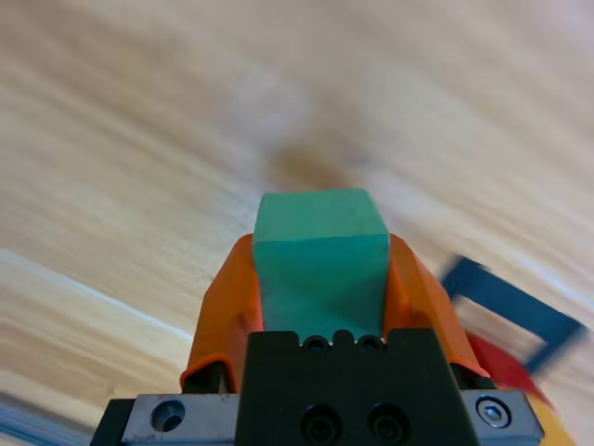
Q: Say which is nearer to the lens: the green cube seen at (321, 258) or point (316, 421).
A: Point (316, 421), it seems.
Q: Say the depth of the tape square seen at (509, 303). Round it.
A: The tape square seen at (509, 303) sits about 8 in away.
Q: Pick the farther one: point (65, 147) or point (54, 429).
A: Point (54, 429), by depth.
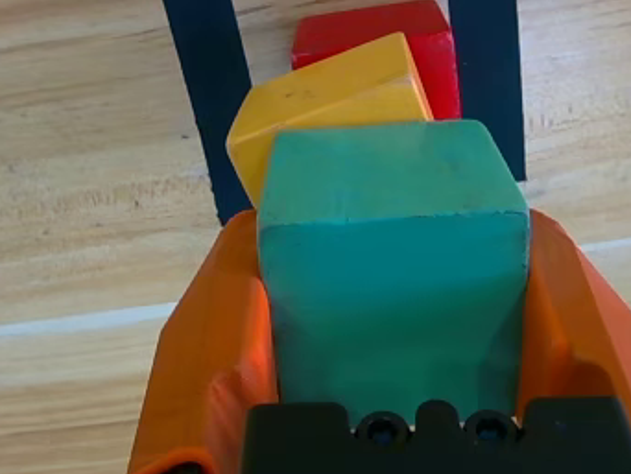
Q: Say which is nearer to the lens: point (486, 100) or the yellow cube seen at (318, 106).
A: The yellow cube seen at (318, 106), it seems.
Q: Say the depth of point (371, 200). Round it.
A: Point (371, 200) sits about 5 in away.
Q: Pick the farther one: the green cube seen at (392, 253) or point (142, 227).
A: Point (142, 227), by depth.
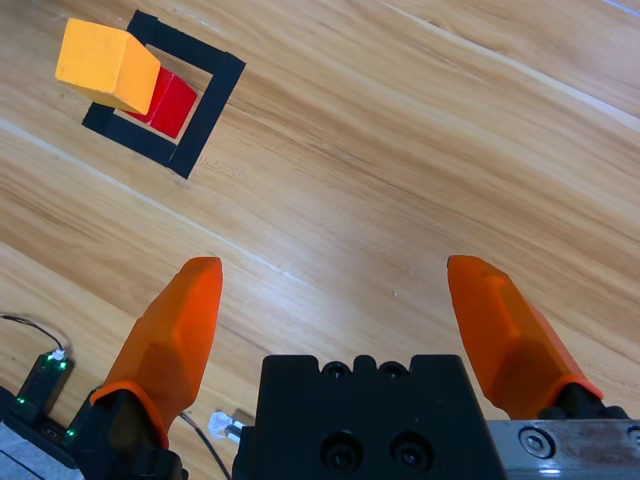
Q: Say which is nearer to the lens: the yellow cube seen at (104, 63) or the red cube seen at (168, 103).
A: The yellow cube, it seems.
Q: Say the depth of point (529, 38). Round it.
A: Point (529, 38) sits about 11 in away.
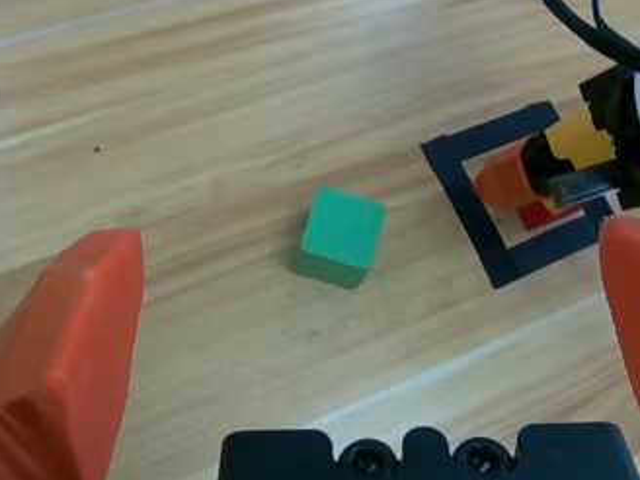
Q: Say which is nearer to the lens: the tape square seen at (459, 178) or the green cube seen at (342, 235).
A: The green cube, it seems.
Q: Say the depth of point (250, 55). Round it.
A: Point (250, 55) sits about 19 in away.
